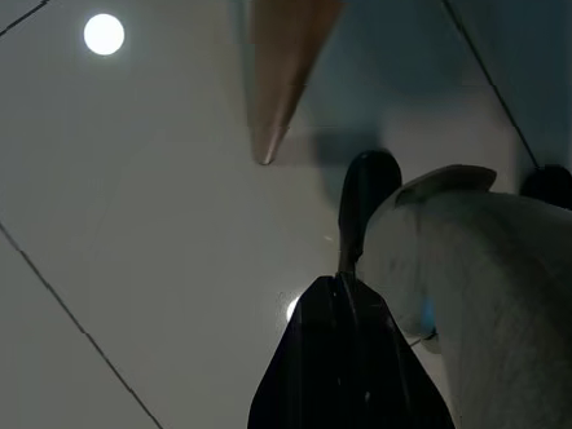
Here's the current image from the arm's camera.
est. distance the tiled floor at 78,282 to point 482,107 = 51.8 cm
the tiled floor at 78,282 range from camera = 64.7 cm
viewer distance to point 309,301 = 9.6 cm
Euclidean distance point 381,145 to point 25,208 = 42.4 cm
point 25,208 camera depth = 63.1 cm
